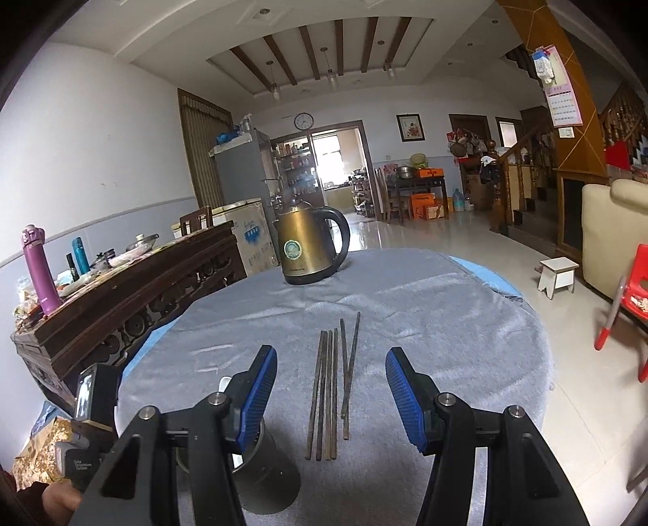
real distance the spot at 286,483 to the spot at 246,285	67.1 cm
the spot at 286,483 depth value	16.1 cm
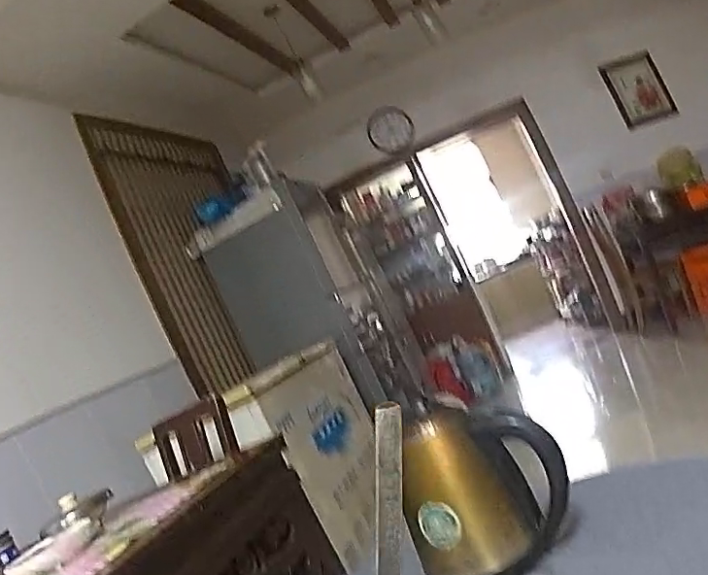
real distance the spot at 347,245 to the spot at 39,96	223.5 cm
the spot at 39,96 depth value	265.9 cm
